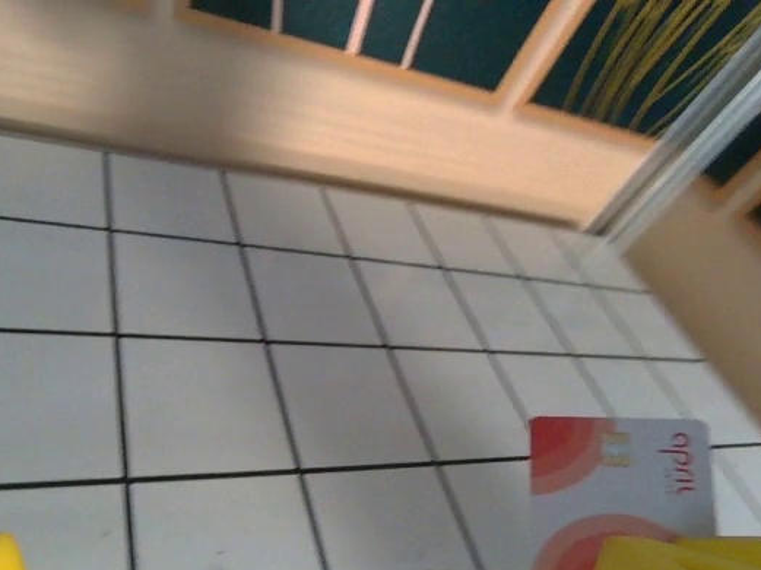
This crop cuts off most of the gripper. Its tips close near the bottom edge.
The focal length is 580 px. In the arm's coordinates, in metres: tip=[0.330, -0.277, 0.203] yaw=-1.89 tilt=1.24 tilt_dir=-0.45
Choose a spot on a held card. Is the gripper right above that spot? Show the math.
Held card: at (617, 490)
Where the gripper would land: below the image
Offset right in the image ≈ 0.123 m
Offset up in the image ≈ 0.057 m
Image right, in the arm's axes = (cos(yaw), sin(yaw)) = (cos(-1.89), sin(-1.89)) = (-0.314, -0.949)
Image up, in the arm's axes = (-sin(yaw), cos(yaw)) = (0.949, -0.314)
Move = offset right × image right + offset up × image up = 0.123 × (-0.314, -0.949) + 0.057 × (0.949, -0.314) = (0.015, -0.135) m
Goal = tip + move = (0.330, -0.277) + (0.015, -0.135) = (0.345, -0.412) m
Length of the move = √(0.015² + (-0.135)²) = 0.136 m
Lined up (within 0.02 m)? 0.136 ≥ 0.02, so no
